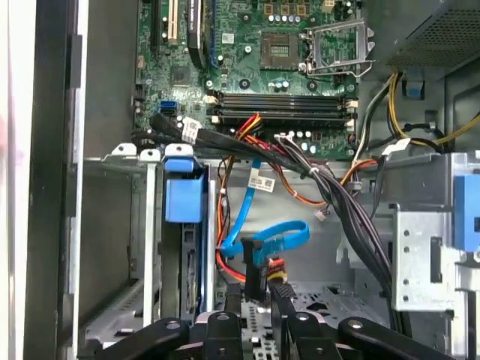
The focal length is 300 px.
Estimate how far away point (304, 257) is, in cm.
34.1
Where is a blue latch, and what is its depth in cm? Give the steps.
Location: (465, 210)
Edges: (466, 174), (466, 251)
Apparent span = 251 - 174 = 77 px
True span: about 4.5 cm
Distance from the camera = focal length * true span / apparent span = 300 * 4.5 / 77 = 17.5 cm
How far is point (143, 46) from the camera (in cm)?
32.7
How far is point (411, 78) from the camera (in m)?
0.33
